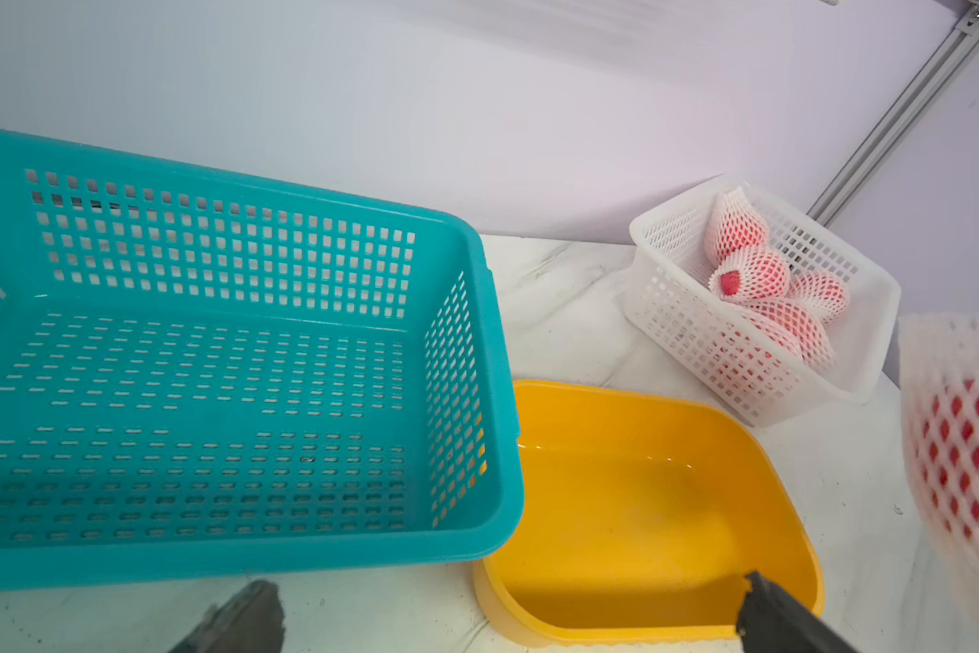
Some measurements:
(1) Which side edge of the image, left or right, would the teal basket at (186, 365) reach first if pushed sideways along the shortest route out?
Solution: left
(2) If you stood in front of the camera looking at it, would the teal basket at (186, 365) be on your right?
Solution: yes
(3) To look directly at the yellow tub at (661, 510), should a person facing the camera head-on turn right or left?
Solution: left
